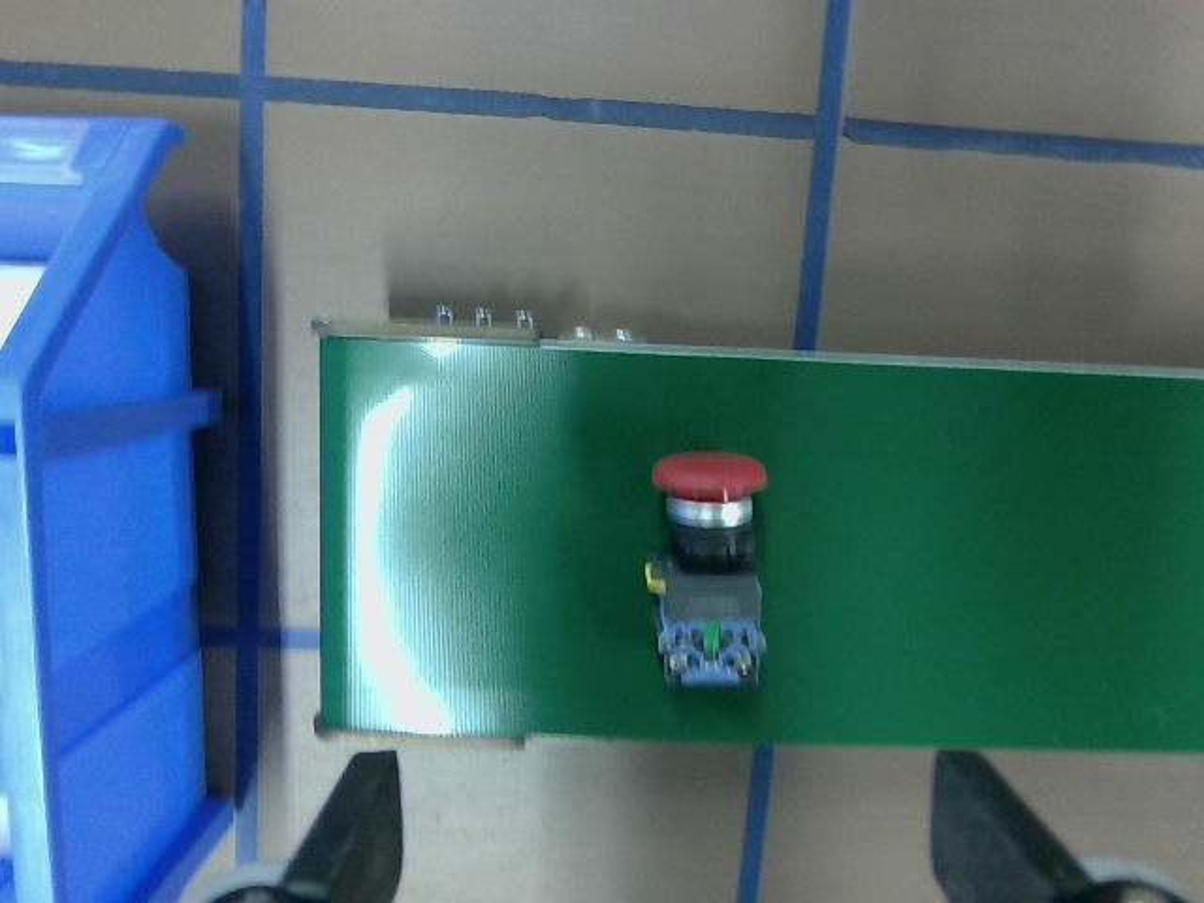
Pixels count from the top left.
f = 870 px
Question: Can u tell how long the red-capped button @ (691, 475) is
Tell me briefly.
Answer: Roughly 1.6 inches at its longest.

